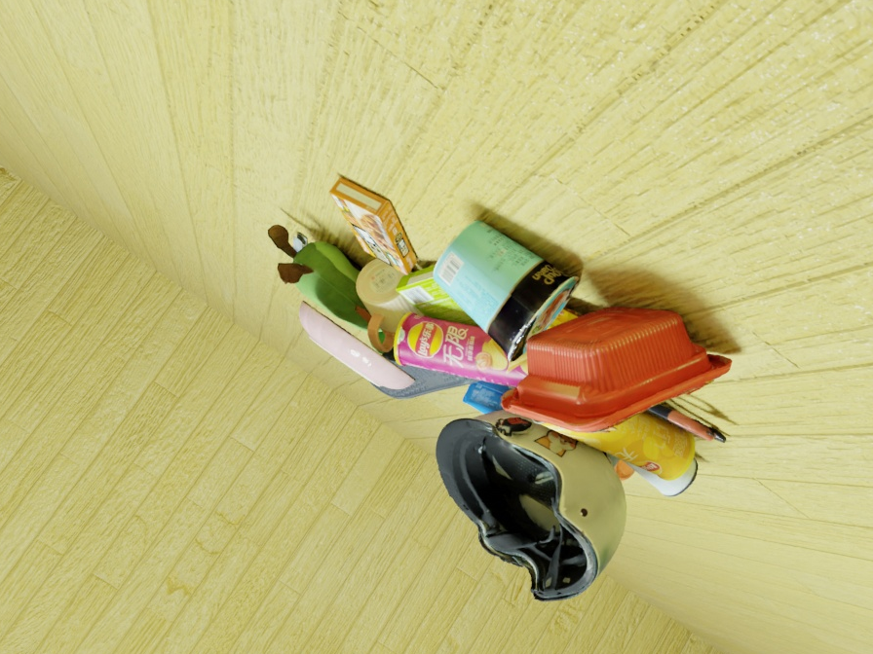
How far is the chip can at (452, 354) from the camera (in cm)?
114.6
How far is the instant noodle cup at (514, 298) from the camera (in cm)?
90.8
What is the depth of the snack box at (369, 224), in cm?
110.1
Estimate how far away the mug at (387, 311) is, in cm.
123.5
